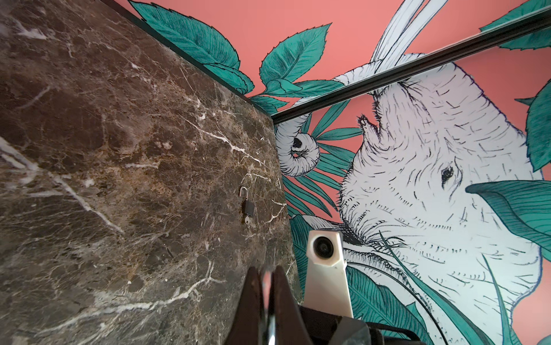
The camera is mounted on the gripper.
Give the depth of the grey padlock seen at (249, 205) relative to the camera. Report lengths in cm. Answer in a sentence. It's 45.0 centimeters away.
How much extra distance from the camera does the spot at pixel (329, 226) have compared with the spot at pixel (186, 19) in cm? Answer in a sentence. I'd say 34.3 centimeters.
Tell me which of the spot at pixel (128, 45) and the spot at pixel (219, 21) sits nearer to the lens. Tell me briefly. Going with the spot at pixel (128, 45).
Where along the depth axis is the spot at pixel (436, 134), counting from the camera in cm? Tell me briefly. Close to 57.3 centimeters.
